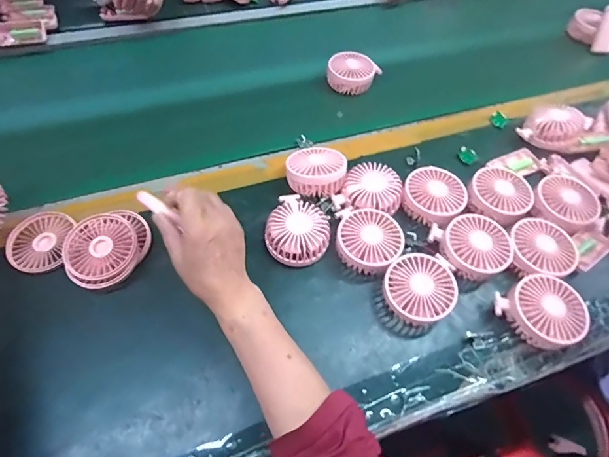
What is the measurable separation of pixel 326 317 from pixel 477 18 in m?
0.903

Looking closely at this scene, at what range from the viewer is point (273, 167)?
2.038ft

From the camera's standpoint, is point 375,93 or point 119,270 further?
point 375,93

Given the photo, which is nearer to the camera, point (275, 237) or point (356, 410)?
point (356, 410)

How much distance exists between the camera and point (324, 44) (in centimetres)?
89.1

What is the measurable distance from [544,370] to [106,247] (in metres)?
0.577

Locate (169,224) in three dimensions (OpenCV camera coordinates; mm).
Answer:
(-142, -4, 409)

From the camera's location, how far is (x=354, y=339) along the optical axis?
50.9 cm

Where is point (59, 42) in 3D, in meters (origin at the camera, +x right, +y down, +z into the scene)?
(-0.502, -0.380, 0.795)

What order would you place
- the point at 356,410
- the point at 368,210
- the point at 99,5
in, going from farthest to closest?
the point at 99,5 > the point at 368,210 > the point at 356,410

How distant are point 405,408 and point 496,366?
0.130 metres

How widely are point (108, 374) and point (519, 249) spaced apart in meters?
0.553

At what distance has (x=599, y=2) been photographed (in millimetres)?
1062

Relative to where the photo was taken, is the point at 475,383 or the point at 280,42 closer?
the point at 475,383

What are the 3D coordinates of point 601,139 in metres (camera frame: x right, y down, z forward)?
(0.497, -0.149, 0.666)

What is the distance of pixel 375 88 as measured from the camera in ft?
2.825

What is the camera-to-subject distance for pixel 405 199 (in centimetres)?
57.6

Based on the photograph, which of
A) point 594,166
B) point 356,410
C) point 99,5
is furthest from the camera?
point 99,5

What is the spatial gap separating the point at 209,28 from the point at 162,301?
0.627 m

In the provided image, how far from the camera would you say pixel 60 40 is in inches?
31.39

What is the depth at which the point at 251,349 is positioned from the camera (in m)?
0.400

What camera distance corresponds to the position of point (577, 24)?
36.43 inches

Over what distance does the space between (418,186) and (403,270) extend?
13.6 centimetres
